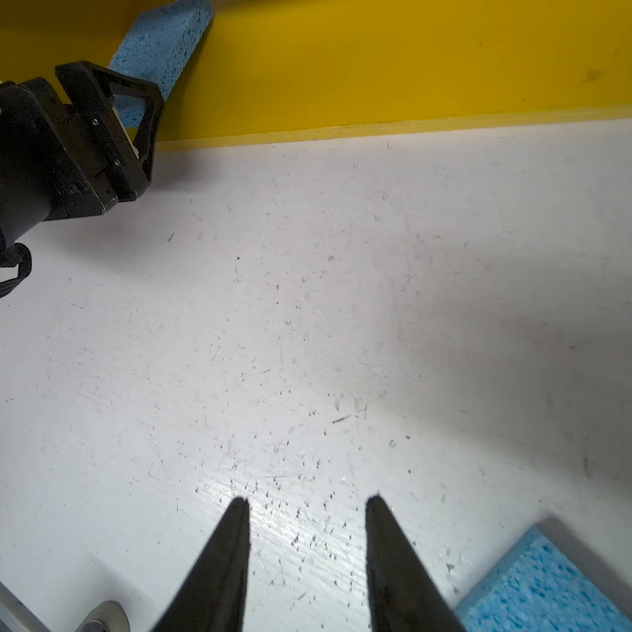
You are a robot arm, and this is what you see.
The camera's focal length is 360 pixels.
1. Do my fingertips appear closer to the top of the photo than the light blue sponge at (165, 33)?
No.
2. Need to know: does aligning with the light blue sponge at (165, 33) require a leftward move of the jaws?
Yes.
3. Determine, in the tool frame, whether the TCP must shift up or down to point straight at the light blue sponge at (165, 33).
Up.
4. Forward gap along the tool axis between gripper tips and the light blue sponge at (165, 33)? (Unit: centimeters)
29.6 cm.
